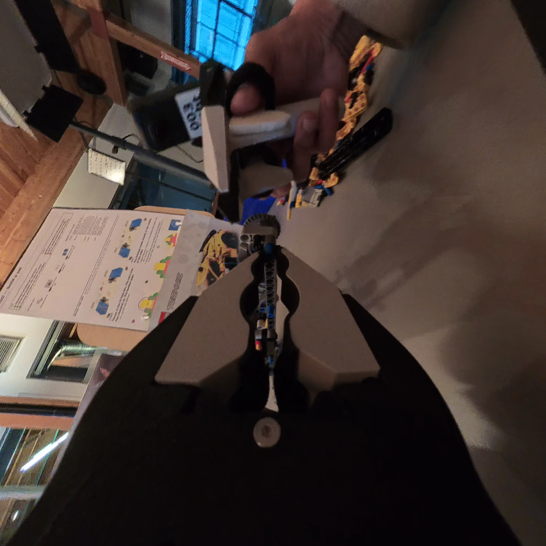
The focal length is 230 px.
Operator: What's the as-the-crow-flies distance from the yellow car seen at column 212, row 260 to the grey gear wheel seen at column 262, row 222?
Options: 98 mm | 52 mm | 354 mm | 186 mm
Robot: 354 mm
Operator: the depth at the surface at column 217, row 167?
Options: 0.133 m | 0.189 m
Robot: 0.133 m
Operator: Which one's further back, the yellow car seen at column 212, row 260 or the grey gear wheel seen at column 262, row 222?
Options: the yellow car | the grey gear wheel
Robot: the yellow car
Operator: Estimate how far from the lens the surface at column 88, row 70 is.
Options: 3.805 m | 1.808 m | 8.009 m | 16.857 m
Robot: 3.805 m
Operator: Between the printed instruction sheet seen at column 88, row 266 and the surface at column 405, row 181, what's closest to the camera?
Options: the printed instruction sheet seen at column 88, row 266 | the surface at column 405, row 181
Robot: the surface at column 405, row 181
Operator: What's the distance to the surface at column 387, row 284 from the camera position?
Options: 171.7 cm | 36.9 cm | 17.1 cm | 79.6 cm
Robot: 17.1 cm
